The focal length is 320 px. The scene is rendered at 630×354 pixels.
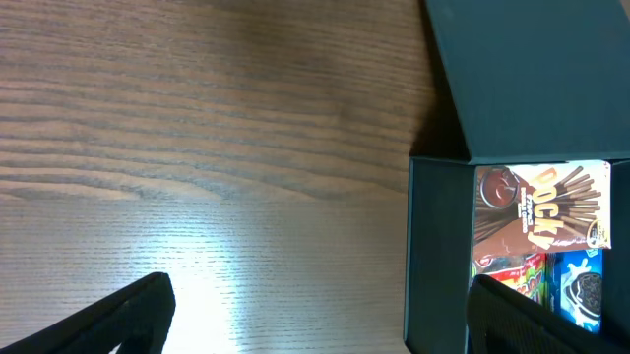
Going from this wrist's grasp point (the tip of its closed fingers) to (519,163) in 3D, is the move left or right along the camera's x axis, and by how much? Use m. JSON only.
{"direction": "right", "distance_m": 0.135}

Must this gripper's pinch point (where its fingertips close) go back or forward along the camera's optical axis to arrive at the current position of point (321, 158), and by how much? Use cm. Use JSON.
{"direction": "forward", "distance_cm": 16.8}

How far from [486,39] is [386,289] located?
223mm

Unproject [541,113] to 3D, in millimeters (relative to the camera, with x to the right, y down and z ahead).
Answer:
(157, -45, 222)

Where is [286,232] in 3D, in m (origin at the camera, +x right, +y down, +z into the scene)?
(-0.026, 0.046, 0.265)

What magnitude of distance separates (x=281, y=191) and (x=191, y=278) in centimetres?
9.9

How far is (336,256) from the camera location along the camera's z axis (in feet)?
0.912

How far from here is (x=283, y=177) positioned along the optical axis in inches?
10.17

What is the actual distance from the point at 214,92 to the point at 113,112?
0.233 ft

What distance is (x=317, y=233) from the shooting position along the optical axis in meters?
0.271

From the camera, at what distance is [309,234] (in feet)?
0.885

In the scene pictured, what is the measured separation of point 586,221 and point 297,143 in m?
0.240

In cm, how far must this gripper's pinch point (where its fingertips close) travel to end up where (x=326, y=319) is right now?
21.1

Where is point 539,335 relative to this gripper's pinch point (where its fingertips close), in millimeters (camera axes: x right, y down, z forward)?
(46, -1, -30)

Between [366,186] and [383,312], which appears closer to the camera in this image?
[366,186]

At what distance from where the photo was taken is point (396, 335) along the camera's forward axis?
30.3 centimetres

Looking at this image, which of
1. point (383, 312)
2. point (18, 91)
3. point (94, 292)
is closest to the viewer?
point (18, 91)

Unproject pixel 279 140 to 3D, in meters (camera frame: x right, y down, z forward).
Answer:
(-0.031, -0.030, 0.253)

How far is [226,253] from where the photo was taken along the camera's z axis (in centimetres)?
25.7

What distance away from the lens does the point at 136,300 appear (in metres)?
0.078

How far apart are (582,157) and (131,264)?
0.335m

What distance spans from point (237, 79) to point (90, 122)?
10.8cm

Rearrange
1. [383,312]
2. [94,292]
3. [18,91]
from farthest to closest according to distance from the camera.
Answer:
[383,312], [94,292], [18,91]

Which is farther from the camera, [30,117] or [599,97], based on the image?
[599,97]

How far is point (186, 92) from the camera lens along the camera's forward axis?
0.767 feet

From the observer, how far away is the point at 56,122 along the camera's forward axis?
21.8 cm
